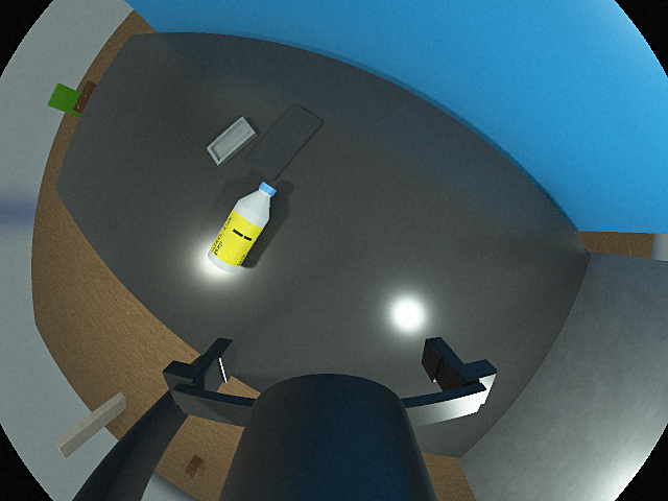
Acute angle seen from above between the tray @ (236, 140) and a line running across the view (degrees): 37°
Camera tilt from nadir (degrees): 5°
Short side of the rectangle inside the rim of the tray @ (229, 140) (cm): 4 centimetres
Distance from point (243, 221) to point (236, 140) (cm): 19 centimetres
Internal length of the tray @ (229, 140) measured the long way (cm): 9 centimetres
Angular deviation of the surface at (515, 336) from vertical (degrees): 90°
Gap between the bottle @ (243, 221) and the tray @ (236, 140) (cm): 10 centimetres
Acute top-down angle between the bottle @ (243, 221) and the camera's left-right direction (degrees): 55°
